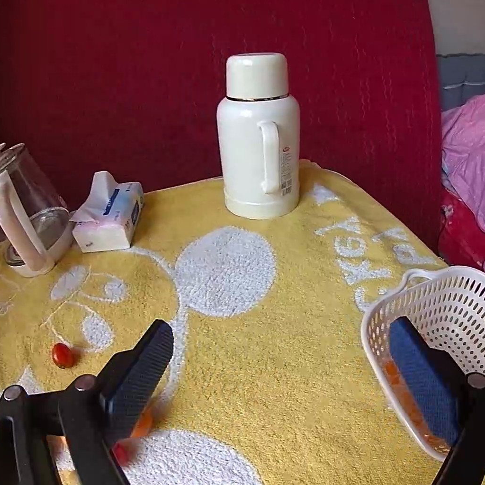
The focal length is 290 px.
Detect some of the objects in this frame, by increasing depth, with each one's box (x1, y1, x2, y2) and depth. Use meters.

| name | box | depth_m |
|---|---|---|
| red cherry tomato | [111, 441, 129, 467] | 0.174 |
| red cherry tomato | [52, 343, 74, 369] | 0.235 |
| white thermos bottle | [217, 53, 299, 219] | 0.361 |
| tissue pack | [71, 171, 144, 252] | 0.377 |

